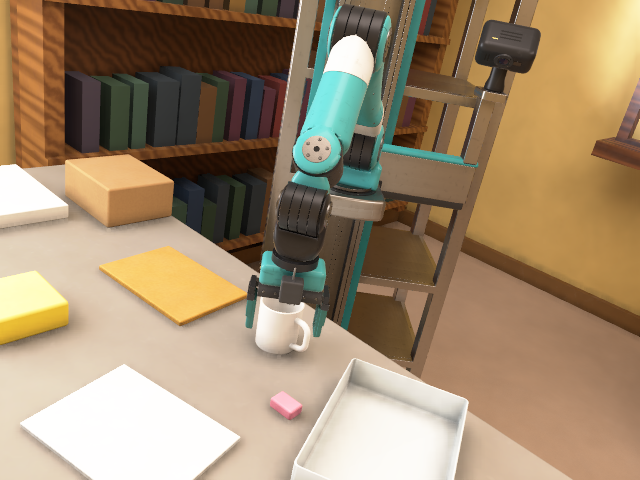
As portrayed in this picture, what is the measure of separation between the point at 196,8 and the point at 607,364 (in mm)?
2336

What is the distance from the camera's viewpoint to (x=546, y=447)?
205.2 cm

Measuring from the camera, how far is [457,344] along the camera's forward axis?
2.576m

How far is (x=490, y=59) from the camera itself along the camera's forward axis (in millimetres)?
1208

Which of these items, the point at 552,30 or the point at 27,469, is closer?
the point at 27,469

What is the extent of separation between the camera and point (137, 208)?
139.4 centimetres

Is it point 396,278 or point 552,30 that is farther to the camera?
point 552,30

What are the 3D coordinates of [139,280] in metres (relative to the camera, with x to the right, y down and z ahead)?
(-0.364, 0.082, 1.149)

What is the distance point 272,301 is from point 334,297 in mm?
554

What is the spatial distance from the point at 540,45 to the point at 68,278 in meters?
2.837

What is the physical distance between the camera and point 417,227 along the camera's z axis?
1.904 m

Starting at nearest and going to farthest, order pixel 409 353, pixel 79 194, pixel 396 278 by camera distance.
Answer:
pixel 79 194
pixel 396 278
pixel 409 353

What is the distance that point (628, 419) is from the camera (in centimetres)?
229.5

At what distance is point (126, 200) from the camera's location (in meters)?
1.361

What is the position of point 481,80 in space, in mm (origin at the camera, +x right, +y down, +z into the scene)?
(953, -941, 3362)

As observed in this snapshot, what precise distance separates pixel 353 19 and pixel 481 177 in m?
0.713

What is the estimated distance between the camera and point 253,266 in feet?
9.518

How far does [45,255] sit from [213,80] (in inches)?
44.24

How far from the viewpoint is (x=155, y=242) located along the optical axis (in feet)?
4.386

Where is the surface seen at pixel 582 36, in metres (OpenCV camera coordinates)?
(1.359, -1.054, 2.951)

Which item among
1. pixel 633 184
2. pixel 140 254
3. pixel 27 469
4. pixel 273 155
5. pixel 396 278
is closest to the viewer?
pixel 27 469

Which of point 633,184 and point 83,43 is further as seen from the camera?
point 633,184

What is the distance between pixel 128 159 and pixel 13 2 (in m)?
0.636
